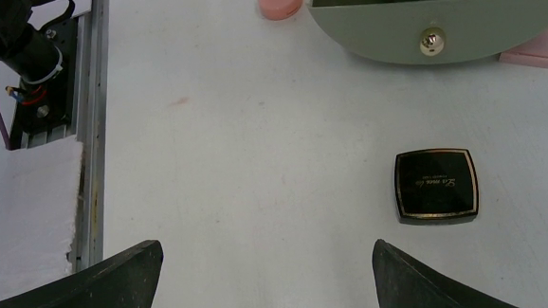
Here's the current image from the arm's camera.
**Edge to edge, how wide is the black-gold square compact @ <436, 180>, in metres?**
About 0.066 m

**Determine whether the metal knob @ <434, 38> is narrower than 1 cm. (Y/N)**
N

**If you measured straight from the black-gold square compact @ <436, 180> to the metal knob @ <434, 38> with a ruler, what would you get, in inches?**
About 4.9 in

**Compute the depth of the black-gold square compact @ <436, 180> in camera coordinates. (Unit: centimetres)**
About 31.8 cm

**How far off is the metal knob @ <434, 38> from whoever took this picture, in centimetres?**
About 32.3 cm

